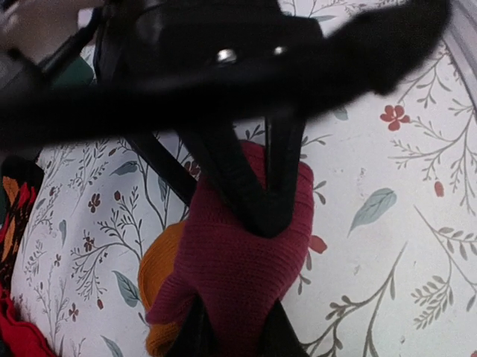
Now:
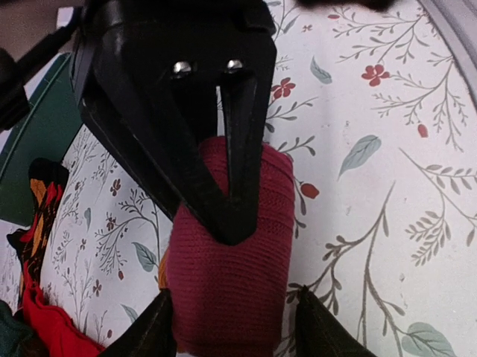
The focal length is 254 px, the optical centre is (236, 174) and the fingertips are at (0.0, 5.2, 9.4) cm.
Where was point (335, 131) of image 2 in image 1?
[349, 178]
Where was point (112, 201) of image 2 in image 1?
[90, 219]
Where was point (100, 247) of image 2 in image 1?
[76, 268]
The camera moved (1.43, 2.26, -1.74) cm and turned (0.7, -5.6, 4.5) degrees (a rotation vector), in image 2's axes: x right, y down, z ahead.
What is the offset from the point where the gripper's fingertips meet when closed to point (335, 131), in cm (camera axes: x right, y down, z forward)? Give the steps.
In image 1: (349, 178)
Lens distortion: small
Without the rotation = (349, 178) rotated by (-0.7, 5.6, -4.5) degrees = (380, 171)
Disparity in x = 380 − 335 = 45 px
Pixels from centre = 380 − 236 = 144 px
Depth = (focal length × move right − pixels from centre × move ahead) / disparity = (254 × 1.43 − 144 × (-1.74)) / 45 = (363.22 − (-250.56)) / 45 = 613.78 / 45 = 13.6 cm
Right of the camera ≈ 5.7 cm
Down from the camera ≈ -2.5 cm
Offset = (right, down, depth) − fingertips = (5.7, -2.5, 13.6) − (0.0, 5.2, 9.4) = (5.7, -7.7, 4.2) cm
Would the fingertips close on that exact spot? no
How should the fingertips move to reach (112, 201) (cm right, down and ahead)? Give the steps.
In image 1: (90, 219)
Lens distortion: too large to triangulate
Depth ≈ 21.0 cm
Right of the camera ≈ -11.2 cm
Down from the camera ≈ 2.5 cm
Offset = (right, down, depth) − fingertips = (-11.2, 2.5, 21.0) − (0.0, 5.2, 9.4) = (-11.2, -2.7, 11.6) cm
Would the fingertips close on that exact spot? no
